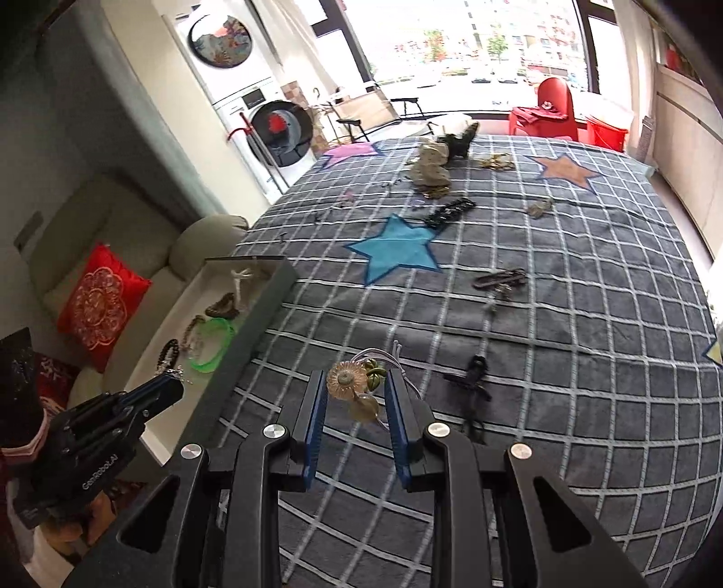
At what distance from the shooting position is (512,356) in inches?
7.93

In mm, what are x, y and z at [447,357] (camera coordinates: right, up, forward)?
(79, -40, 223)

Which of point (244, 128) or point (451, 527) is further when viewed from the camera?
point (244, 128)

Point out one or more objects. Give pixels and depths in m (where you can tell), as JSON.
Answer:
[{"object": "red cushion", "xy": [100, 305]}, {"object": "crumpled pouch", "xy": [429, 168], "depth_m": 0.367}, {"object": "thin cord", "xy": [345, 381]}, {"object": "black bead string", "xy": [450, 210]}, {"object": "checked bedspread", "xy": [565, 316], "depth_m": 0.200}, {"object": "dark clip", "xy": [499, 278], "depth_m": 0.249}]

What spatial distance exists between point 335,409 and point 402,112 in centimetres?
193.0

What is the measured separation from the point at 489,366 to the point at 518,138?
0.515m

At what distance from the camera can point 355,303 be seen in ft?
0.965

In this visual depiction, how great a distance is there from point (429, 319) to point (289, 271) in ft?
0.600

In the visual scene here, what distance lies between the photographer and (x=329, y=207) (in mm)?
439

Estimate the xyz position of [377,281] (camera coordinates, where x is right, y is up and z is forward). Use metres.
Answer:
(0.027, 0.031, 0.305)

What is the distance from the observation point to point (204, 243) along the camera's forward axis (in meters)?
0.694

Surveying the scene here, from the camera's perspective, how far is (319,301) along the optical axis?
12.42 inches

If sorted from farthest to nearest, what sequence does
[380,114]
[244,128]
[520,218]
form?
[380,114] > [244,128] > [520,218]

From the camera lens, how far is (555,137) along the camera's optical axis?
3.330ft

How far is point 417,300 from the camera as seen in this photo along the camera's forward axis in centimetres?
26.9

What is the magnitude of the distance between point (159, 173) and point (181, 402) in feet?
3.221

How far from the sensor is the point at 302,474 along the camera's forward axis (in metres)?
0.067

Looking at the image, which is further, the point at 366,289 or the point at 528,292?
the point at 366,289
